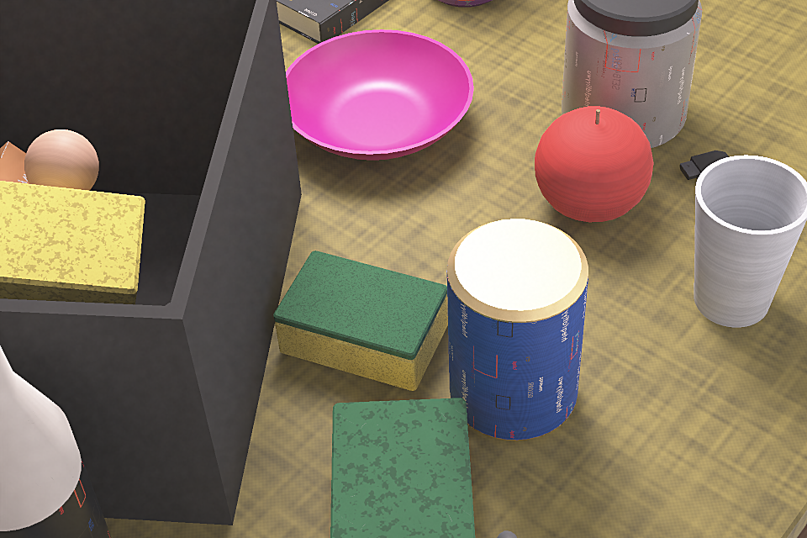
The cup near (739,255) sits 746 mm from the camera.
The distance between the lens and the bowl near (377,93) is 959 mm.
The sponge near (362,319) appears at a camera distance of 769 mm.
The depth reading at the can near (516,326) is 673 mm.
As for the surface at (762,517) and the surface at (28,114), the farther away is the surface at (28,114).
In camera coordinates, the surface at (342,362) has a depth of 781 mm.
